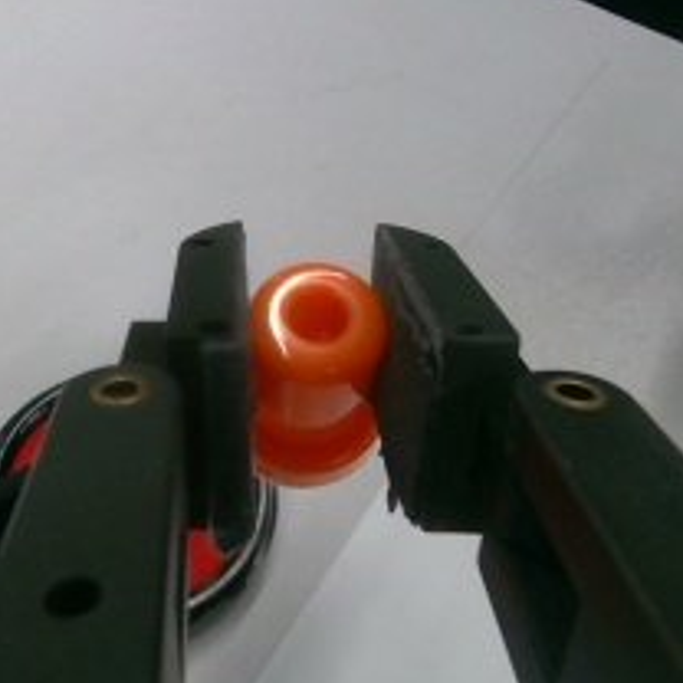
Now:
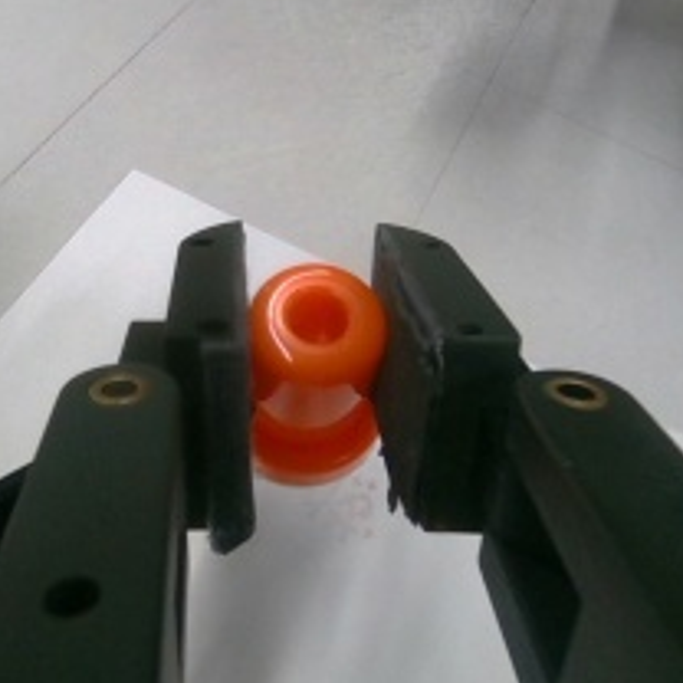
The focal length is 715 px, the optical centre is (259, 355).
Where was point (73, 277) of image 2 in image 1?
[363, 563]
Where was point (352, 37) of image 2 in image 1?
[579, 322]
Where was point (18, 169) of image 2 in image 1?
hidden
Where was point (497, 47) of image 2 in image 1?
out of view
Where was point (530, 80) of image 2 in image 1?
out of view
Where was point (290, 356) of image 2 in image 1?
moved
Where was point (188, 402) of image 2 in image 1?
on the gripper
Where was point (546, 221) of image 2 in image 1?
out of view
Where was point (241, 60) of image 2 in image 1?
hidden
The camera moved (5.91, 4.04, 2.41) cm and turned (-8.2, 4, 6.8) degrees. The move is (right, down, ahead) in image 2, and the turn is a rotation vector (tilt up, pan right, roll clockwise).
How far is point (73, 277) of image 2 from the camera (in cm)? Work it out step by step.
In image 1: (363, 563)
Lens distortion: small
With the camera's turn undone = (363, 563) rotated by (8.2, -4, -6.8) degrees = (327, 444)
Shift in x = 327 - 73 = 254 px
Pixels from centre = 327 - 259 = 68 px
Depth = (focal length * move right - pixels from centre * move ahead) / shift = (715 * 5.91 - 68 * 2.41) / 254 = (4225.65 - 163.88) / 254 = 4061.77 / 254 = 16.0 cm
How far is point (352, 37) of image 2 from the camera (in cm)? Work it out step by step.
In image 1: (579, 322)
Lens distortion: small
With the camera's turn undone = (579, 322) rotated by (8.2, -4, -6.8) degrees = (515, 186)
Shift in x = 515 - 352 = 163 px
Pixels from centre = 515 - 259 = 256 px
Depth = (focal length * move right - pixels from centre * move ahead) / shift = (715 * 5.91 - 256 * 2.41) / 163 = (4225.65 - 616.96) / 163 = 3608.69 / 163 = 22.1 cm
